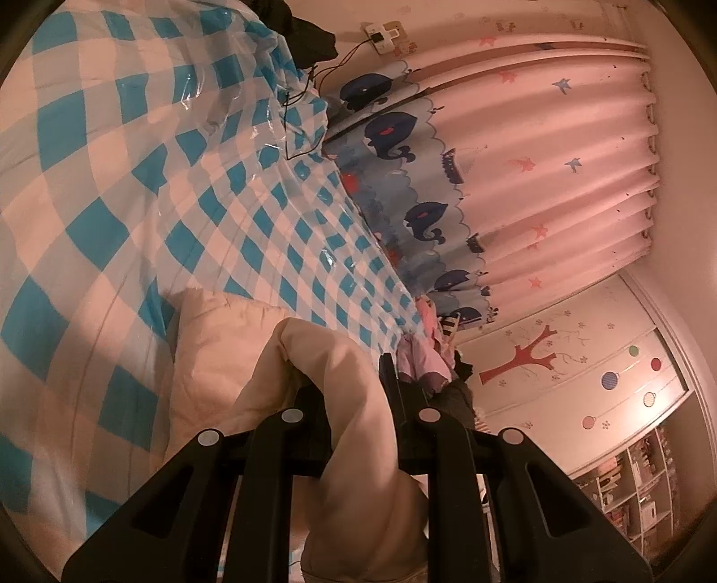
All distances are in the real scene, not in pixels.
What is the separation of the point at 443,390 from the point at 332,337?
1.020 m

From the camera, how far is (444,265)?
135.6cm

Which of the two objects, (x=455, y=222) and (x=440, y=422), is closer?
(x=440, y=422)

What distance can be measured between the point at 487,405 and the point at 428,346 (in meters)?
1.010

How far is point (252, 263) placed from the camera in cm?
44.4

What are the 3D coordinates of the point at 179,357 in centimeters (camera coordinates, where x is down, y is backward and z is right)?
(5.9, -20.9, -16.1)

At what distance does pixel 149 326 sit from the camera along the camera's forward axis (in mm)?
208

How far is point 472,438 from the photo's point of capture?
68 mm

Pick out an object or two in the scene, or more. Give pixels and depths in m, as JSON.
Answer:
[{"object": "pink whale-print curtain", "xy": [515, 157], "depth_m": 1.000}]

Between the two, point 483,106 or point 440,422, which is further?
point 483,106

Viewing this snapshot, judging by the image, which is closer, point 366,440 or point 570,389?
point 366,440

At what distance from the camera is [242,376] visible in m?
0.246

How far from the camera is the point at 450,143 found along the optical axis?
3.210 feet

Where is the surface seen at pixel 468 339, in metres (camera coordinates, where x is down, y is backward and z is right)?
(0.364, -2.024, 0.864)

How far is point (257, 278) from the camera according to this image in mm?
443

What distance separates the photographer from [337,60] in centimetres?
79.8

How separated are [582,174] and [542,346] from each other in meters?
1.261

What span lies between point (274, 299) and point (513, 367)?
1.891 meters
